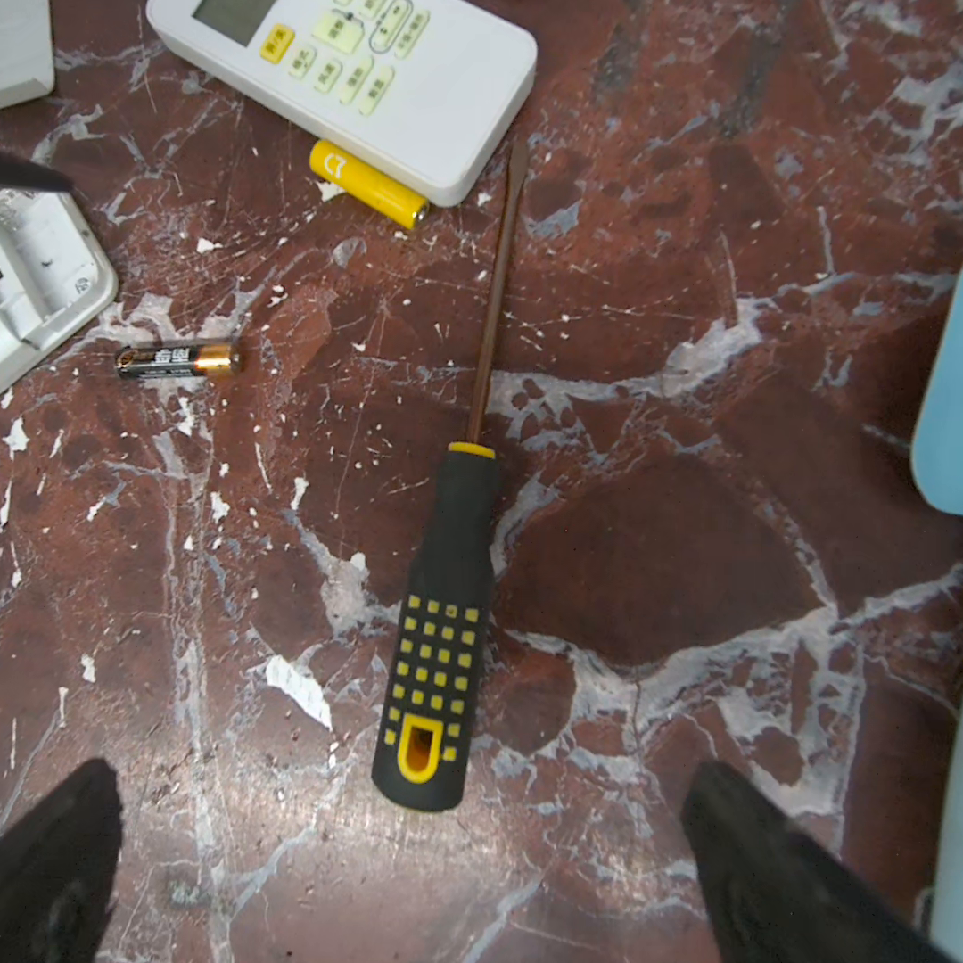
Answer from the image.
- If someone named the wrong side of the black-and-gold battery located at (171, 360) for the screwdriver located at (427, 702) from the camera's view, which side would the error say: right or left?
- left
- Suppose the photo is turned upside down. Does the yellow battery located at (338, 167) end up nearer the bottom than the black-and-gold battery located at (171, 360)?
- yes
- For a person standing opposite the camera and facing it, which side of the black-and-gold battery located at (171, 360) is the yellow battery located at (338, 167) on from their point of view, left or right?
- left
